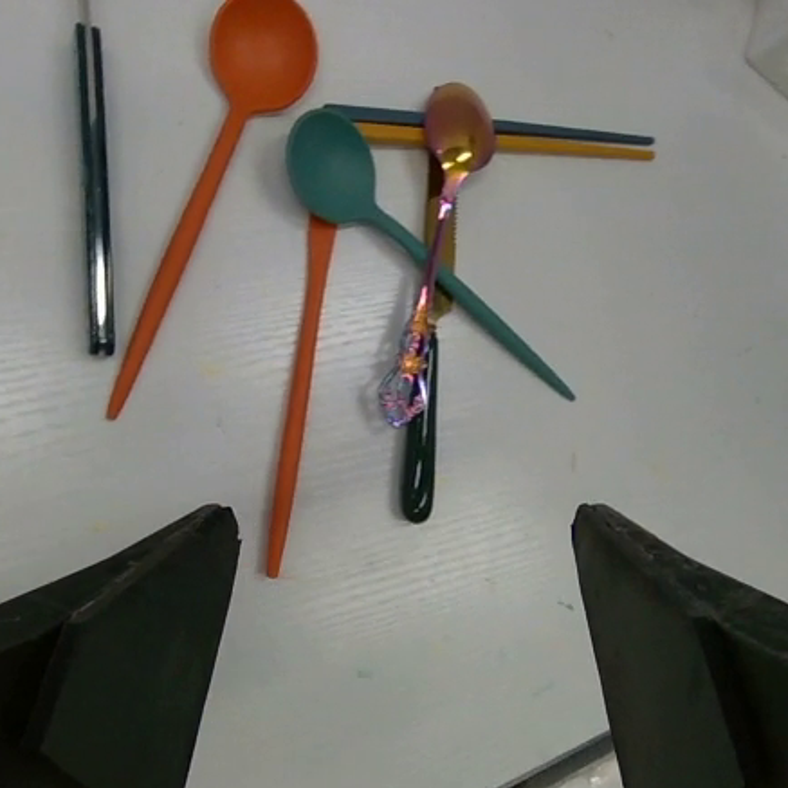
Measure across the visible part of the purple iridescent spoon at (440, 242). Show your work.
Physical span ~ 15.1 cm
Edges: (413, 416), (466, 87)
Span in the image = sqrt((466 - 413)**2 + (416 - 87)**2) = 333 px
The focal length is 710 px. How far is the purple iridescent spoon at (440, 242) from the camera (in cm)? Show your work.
Depth = focal length * physical span / span in the image = 710 * 15.1 / 333 = 32.2 cm
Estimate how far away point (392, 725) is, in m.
0.300
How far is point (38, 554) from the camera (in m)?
0.243
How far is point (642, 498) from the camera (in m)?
0.367
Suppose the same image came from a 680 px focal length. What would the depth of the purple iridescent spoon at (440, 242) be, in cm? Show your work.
Depth = focal length * physical span / span in the image = 680 * 15.1 / 333 = 30.8 cm
